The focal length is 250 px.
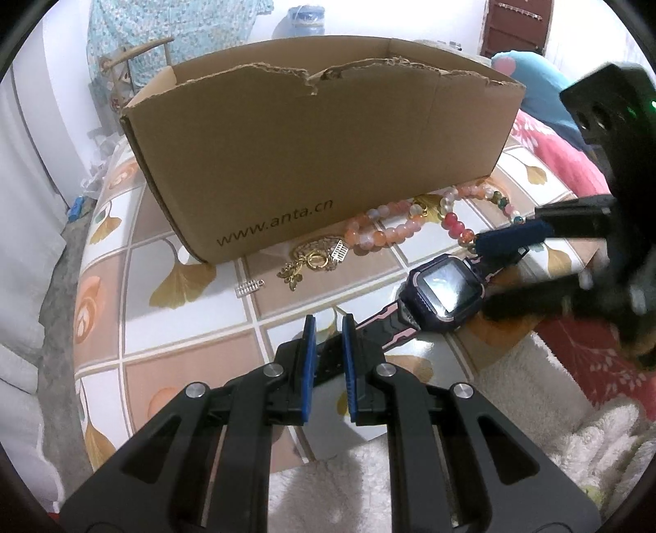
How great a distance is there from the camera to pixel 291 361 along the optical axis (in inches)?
3.55

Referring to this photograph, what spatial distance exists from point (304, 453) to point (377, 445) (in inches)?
1.44

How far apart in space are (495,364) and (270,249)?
16.7cm

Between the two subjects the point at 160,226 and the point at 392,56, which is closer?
the point at 160,226

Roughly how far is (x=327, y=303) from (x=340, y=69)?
0.411 ft

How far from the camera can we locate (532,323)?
13.5cm

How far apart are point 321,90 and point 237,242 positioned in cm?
10.3

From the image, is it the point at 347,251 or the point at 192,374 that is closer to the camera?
the point at 192,374

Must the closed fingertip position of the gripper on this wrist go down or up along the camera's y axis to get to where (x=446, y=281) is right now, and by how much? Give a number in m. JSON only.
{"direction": "up", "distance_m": 0.024}

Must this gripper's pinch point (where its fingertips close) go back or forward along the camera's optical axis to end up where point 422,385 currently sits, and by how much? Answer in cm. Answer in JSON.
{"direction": "back", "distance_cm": 5.7}

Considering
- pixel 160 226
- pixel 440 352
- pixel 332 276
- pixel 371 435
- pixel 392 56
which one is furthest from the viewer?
pixel 392 56

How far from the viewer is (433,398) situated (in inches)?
2.85

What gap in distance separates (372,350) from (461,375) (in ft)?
0.229

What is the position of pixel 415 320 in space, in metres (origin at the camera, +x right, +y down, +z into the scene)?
(0.047, 0.032, 0.132)

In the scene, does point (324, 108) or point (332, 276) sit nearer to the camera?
point (324, 108)

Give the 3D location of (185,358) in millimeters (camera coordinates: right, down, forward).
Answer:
(-85, 56, 123)

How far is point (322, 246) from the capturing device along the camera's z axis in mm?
172

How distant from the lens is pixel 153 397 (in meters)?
0.106

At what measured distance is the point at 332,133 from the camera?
4.69 inches

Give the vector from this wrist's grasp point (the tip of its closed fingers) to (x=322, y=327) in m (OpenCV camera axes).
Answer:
(-0.004, 0.002, 0.008)

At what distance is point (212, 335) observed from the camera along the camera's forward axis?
5.24 inches

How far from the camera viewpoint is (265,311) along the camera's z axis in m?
0.143

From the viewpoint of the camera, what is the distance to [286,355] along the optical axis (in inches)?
3.70

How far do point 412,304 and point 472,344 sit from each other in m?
0.049

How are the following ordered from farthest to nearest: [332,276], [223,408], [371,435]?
1. [332,276]
2. [371,435]
3. [223,408]

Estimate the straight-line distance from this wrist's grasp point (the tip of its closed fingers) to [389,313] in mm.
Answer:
34

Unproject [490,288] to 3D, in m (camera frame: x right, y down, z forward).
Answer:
(0.113, 0.019, 0.152)
